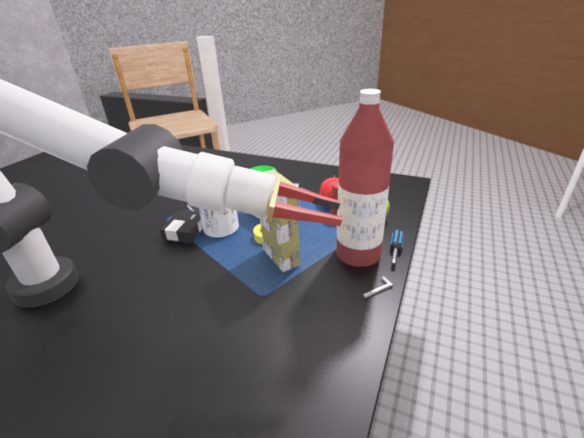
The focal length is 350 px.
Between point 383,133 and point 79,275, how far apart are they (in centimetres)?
62.0

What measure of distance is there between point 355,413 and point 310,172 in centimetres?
70.6

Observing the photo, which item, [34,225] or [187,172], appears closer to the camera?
[187,172]

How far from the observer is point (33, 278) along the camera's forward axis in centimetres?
60.6

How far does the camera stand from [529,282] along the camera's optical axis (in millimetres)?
1458

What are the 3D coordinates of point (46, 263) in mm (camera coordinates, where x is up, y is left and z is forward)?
(-77, 429, 614)

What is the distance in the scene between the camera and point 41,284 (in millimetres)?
612

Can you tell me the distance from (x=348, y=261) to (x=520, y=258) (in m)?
1.31

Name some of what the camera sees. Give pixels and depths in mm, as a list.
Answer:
- bottle (363, 182): 574 mm
- box (182, 226): 762 mm
- hex key (379, 289): 607 mm
- screwdriver (396, 244): 688 mm

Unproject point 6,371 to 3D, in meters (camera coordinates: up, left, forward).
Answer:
(-0.221, 0.411, 0.507)

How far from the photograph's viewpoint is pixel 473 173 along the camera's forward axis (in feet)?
7.66

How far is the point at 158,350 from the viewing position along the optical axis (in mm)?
528

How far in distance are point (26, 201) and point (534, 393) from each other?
138.1 cm

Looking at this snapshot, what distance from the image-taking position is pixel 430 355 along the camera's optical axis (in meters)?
1.19

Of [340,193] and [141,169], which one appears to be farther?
[340,193]

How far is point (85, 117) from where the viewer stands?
435mm

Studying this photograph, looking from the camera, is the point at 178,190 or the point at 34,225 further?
the point at 34,225

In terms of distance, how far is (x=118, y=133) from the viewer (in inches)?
17.01
